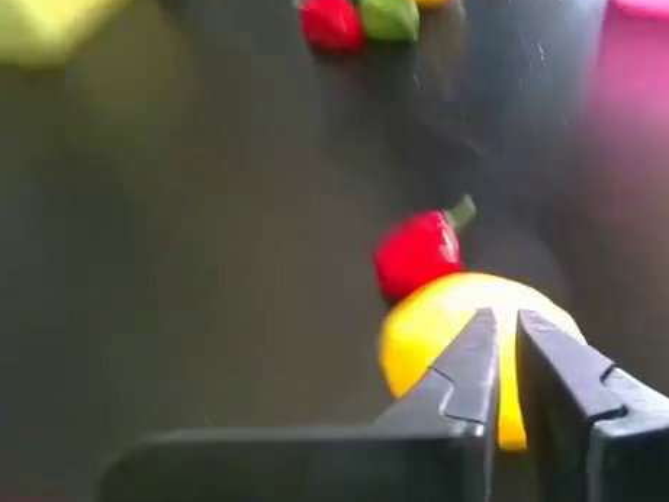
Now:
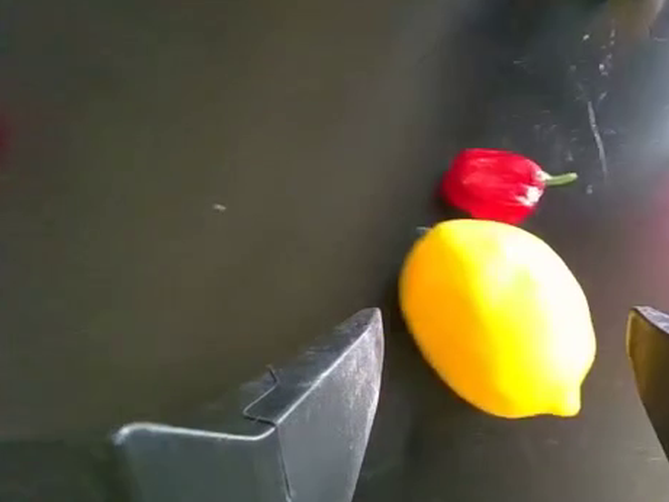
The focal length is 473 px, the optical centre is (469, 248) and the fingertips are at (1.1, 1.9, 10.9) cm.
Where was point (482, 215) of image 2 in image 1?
[425, 281]
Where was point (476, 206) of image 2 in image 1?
[413, 276]
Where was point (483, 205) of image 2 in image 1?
[418, 272]
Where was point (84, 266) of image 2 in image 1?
out of view
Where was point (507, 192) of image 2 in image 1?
[430, 250]
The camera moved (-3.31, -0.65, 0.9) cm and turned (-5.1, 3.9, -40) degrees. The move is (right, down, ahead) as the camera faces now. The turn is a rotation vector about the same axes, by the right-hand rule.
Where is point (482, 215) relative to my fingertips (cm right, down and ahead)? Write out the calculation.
In image 1: (425, 281)
Lens distortion: small
Without the rotation = (425, 281) rotated by (5.1, -3.9, 40) degrees = (398, 195)
Parallax in x = 398 - 482 = -84 px
Pixels from centre = 398 - 469 = -71 px
Depth = (focal length * move right - pixels from centre * move ahead) / parallax = (473 * (-3.31) - (-71) * 0.9) / (-84) = (-1565.63 - (-63.9)) / (-84) = -1501.73 / (-84) = 17.9 cm
Right of the camera = (x - centre x) * depth / focal length = (482 - 469) * 17.9 / 473 = 0.5 cm
Down from the camera = (y - centre y) * depth / focal length = (215 - 248) * 17.9 / 473 = -1.2 cm
From the fingertips = (right, down, depth) - fingertips = (0.5, -1.2, 17.9) - (1.1, 1.9, 10.9) = (-0.6, -3.1, 7.0) cm
Between the fingers? no
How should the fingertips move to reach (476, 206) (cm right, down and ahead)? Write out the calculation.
In image 1: (413, 276)
Lens distortion: small
Without the rotation = (413, 276) rotated by (5.1, -3.9, 40) degrees = (392, 183)
Parallax in x = 392 - 476 = -84 px
Pixels from centre = 392 - 469 = -77 px
Depth = (focal length * move right - pixels from centre * move ahead) / parallax = (473 * (-3.31) - (-77) * 0.9) / (-84) = (-1565.63 - (-69.3)) / (-84) = -1496.33 / (-84) = 17.8 cm
Right of the camera = (x - centre x) * depth / focal length = (476 - 469) * 17.8 / 473 = 0.3 cm
Down from the camera = (y - centre y) * depth / focal length = (206 - 248) * 17.8 / 473 = -1.6 cm
From the fingertips = (right, down, depth) - fingertips = (0.3, -1.6, 17.8) - (1.1, 1.9, 10.9) = (-0.8, -3.5, 6.9) cm
Between the fingers? no
